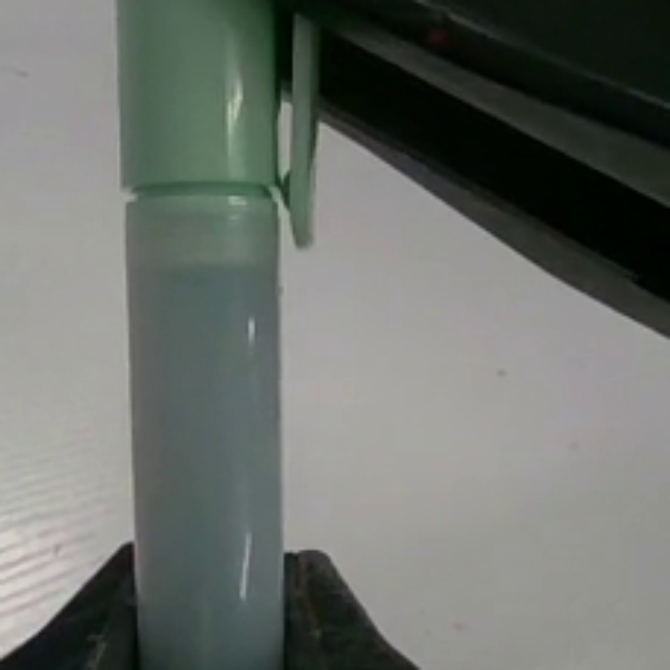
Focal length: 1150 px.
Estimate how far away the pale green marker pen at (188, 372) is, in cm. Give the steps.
Actual span ≈ 1.3 cm
Edge pixels: (133, 374), (279, 370)
Span in the image = √((279 − 133)² + (374 − 370)²) = 146 px
Distance = focal length × actual span / span in the image = 1150 × 1.3 / 146 = 10.2 cm
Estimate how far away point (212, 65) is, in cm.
9.9
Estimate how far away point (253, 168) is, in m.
0.102
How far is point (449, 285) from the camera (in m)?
0.497
